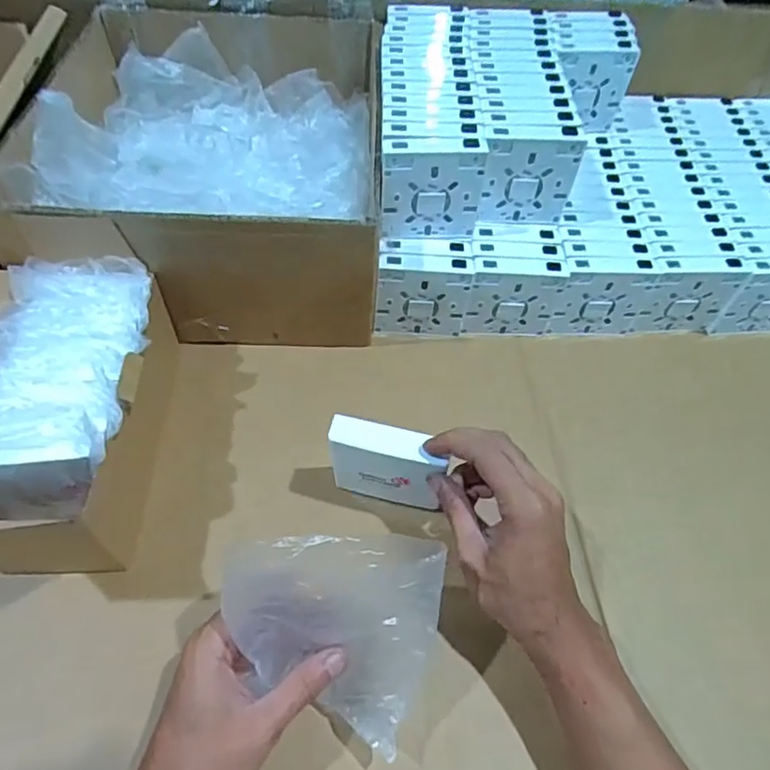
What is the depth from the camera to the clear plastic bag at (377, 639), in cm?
33.0
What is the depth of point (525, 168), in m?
0.498
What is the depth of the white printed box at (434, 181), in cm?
49.1
